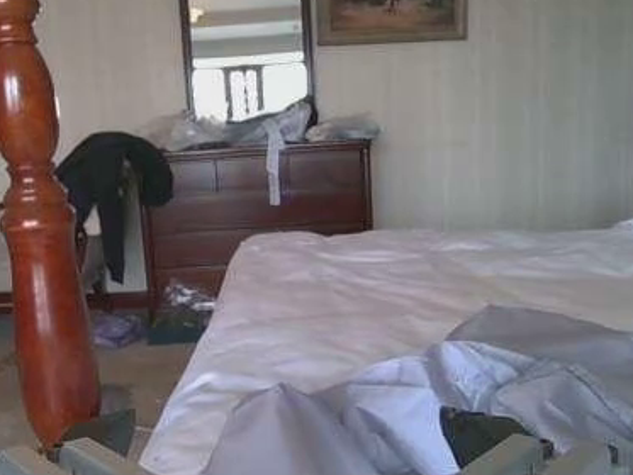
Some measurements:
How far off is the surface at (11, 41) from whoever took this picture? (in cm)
73 cm

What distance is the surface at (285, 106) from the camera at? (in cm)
340 cm

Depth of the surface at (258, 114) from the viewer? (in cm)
371 cm

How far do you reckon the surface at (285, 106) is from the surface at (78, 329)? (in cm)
272 cm

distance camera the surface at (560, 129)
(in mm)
3893 mm

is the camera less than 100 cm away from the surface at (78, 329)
Yes

